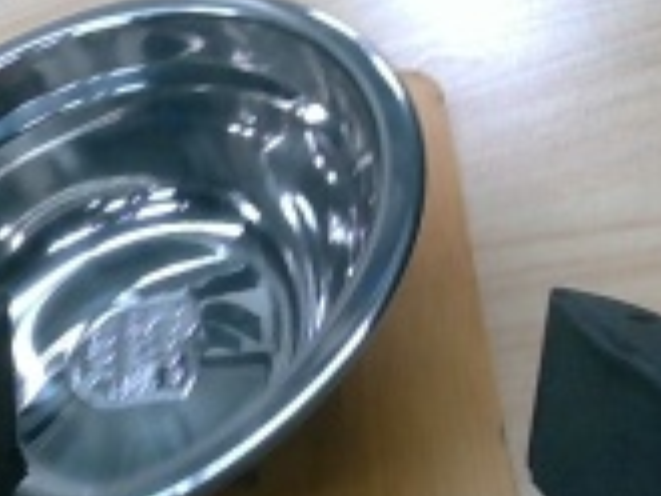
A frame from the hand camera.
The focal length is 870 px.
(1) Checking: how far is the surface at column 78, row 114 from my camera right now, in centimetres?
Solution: The depth is 20.7 cm.
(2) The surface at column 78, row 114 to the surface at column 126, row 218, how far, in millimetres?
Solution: roughly 29 mm
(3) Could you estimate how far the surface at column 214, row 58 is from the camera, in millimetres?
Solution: 199 mm.
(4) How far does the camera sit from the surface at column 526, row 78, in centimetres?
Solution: Close to 22.9 cm.
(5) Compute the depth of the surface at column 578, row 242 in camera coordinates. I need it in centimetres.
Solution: It's about 19.3 cm away.
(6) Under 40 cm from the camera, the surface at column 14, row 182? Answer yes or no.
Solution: Yes.
